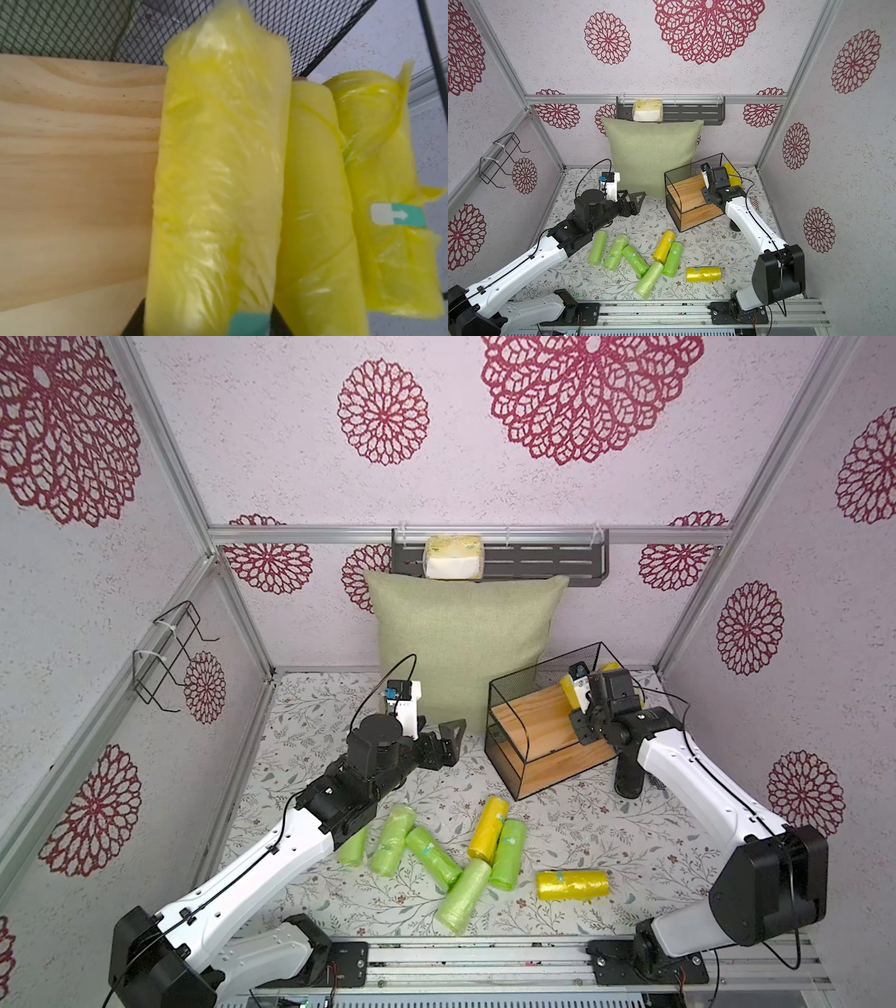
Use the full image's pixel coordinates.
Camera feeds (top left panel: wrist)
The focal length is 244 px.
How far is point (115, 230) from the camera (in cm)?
12.3
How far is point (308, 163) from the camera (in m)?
0.12
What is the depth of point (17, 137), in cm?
11.8
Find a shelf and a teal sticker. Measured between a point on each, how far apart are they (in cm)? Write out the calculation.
Shelf: pixel (11, 169), depth ≈ 11.4 cm
Teal sticker: pixel (397, 216), depth ≈ 12.4 cm
Gap in the image plane ≈ 19.1 cm
Depth gap = 12.4 - 11.4 = 1.0 cm
Distance = sqrt(gap in the image plane^2 + depth gap^2) = sqrt(19.1^2 + 1.0^2) = 19.1 cm
